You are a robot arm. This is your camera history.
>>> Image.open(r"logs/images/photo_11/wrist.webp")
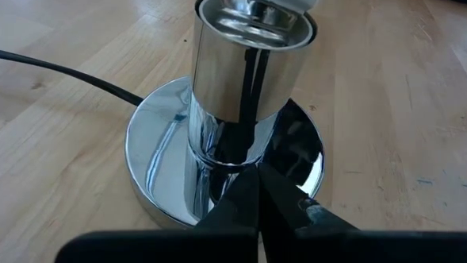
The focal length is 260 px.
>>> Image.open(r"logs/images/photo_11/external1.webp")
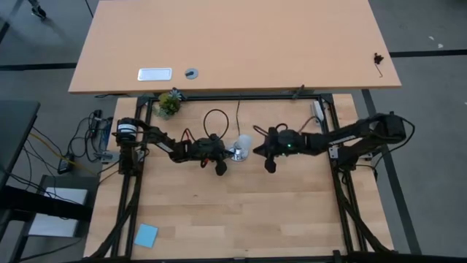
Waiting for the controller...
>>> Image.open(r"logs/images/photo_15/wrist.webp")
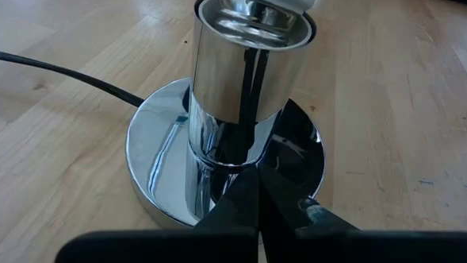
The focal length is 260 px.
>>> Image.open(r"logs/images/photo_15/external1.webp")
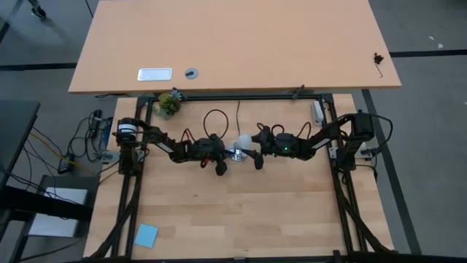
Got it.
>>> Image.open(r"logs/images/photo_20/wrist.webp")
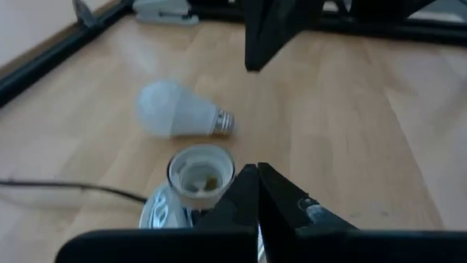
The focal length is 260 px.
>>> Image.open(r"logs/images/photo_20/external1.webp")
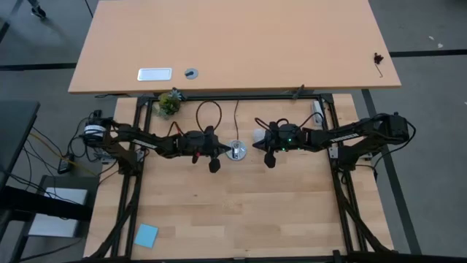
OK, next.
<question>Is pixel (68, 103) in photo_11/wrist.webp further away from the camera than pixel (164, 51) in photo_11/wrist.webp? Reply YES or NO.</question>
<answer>NO</answer>
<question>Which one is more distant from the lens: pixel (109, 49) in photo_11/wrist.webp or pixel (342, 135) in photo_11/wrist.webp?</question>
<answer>Pixel (109, 49) in photo_11/wrist.webp</answer>
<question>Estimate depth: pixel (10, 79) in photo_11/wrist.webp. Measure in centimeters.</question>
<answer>Around 17.2 centimetres</answer>
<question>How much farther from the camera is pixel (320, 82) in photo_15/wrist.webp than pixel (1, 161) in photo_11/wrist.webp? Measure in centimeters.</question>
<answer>7.5 centimetres</answer>
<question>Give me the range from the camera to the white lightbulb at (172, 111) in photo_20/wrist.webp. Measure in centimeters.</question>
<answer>Around 24.5 centimetres</answer>
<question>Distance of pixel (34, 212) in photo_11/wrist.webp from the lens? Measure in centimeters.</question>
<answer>Around 12.6 centimetres</answer>
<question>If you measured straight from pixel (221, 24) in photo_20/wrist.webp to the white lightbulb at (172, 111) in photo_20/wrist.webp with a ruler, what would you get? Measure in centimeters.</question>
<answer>Around 29.2 centimetres</answer>
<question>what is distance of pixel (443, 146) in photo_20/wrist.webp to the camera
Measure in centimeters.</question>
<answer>Around 26.7 centimetres</answer>
